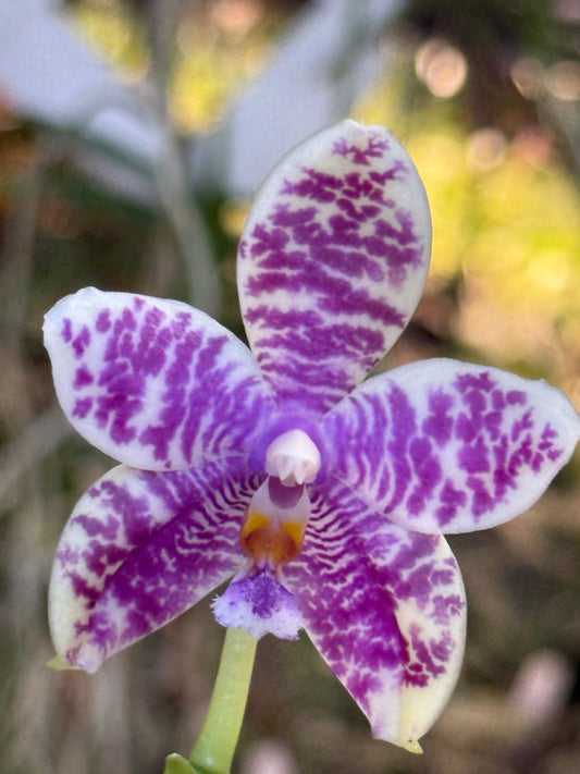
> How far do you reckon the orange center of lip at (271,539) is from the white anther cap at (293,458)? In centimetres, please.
0.9 cm
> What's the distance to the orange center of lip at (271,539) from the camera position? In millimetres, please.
135 mm
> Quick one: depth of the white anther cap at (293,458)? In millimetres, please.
131 mm
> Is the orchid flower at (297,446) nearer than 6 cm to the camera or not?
no
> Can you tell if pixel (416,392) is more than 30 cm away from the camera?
no
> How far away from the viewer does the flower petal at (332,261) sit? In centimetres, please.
13.0 cm
